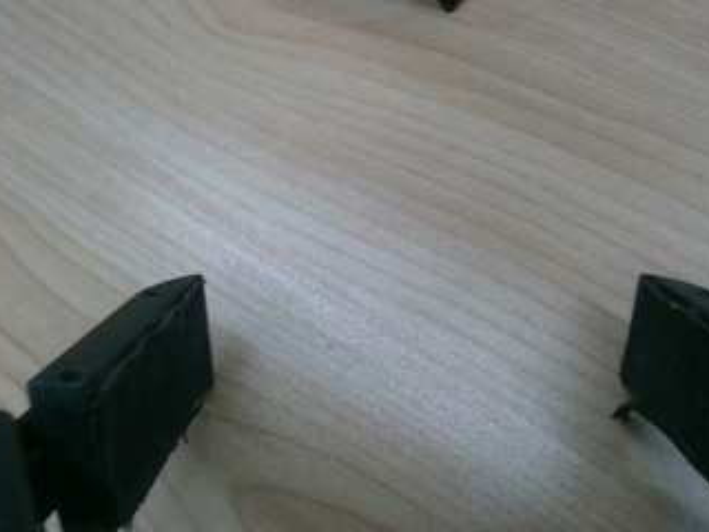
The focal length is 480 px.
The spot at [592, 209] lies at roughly 112 mm from the camera.
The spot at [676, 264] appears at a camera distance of 105 mm.
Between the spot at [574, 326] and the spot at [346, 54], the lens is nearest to the spot at [574, 326].
